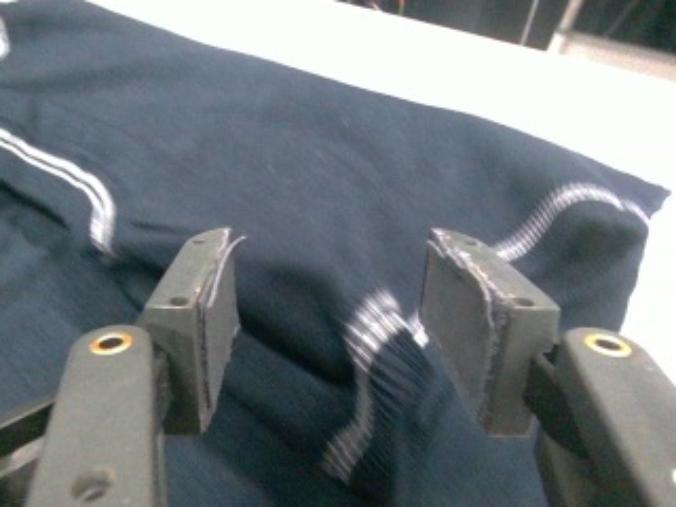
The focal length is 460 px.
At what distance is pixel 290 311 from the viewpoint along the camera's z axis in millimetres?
168

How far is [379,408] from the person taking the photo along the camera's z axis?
0.150 metres

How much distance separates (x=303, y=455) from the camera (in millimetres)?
151

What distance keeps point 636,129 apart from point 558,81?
84mm

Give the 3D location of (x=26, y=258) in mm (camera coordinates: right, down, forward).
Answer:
(-139, 2, 191)

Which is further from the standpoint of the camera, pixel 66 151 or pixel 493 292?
pixel 66 151

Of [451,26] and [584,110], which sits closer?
[584,110]

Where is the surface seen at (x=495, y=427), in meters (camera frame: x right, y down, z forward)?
(0.027, 0.031, 0.084)

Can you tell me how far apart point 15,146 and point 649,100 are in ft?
1.469

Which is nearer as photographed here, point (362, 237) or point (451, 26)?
point (362, 237)

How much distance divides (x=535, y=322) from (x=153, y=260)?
0.151 m

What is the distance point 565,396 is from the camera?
0.069 metres

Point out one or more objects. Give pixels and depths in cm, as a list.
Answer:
- garment (269, 159): 26.2 cm

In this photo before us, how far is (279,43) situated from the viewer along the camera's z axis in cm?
41.5

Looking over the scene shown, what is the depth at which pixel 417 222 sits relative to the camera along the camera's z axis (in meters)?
0.233

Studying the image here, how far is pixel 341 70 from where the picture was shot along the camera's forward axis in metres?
0.382

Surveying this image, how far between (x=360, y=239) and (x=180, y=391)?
15.0 cm

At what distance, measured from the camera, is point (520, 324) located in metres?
0.078
